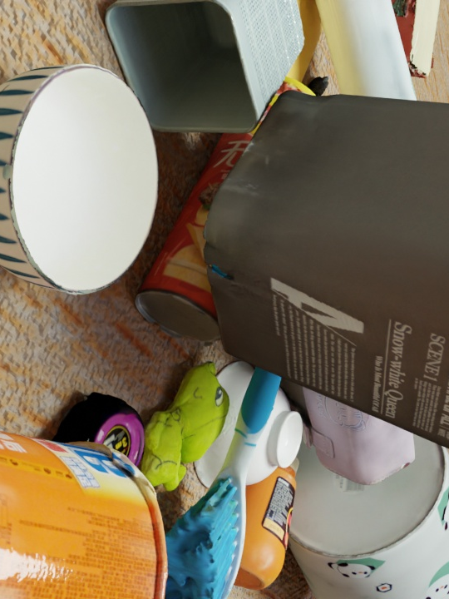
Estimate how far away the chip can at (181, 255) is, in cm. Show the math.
Edge pixels: (288, 77), (177, 337)
Physical span across the line of sight ≈ 21.5 cm
Span in pixels = √((288 − 177)² + (337 − 77)²) = 283 px
Focal length ≈ 760 px
Distance from the camera = focal length × physical span ÷ span in pixels = 760 × 21.5 ÷ 283 = 57.7 cm
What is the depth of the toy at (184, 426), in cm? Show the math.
Edge pixels: (219, 383), (145, 476)
Physical span across the line of sight ≈ 9.3 cm
Span in pixels = √((219 − 145)² + (476 − 383)²) = 119 px
Distance from the camera = focal length × physical span ÷ span in pixels = 760 × 9.3 ÷ 119 = 59.4 cm
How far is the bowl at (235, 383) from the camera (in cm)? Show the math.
Edge pixels: (246, 363), (246, 485)
Physical span across the line of sight ≈ 10.9 cm
Span in pixels = 485 − 363 = 122 px
Distance from the camera = focal length × physical span ÷ span in pixels = 760 × 10.9 ÷ 122 = 67.9 cm
